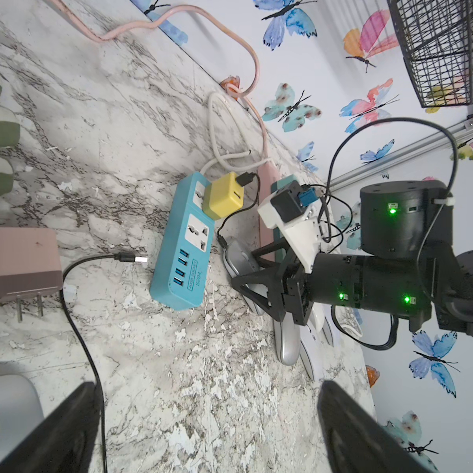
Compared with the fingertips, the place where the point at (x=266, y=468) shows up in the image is lower.
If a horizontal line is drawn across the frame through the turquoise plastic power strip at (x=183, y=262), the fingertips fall below it.
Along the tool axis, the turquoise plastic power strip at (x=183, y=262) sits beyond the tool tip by 7 inches.
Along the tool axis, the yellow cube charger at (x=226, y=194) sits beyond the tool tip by 9 inches.
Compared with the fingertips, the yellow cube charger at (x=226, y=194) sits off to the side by 1 inch right.
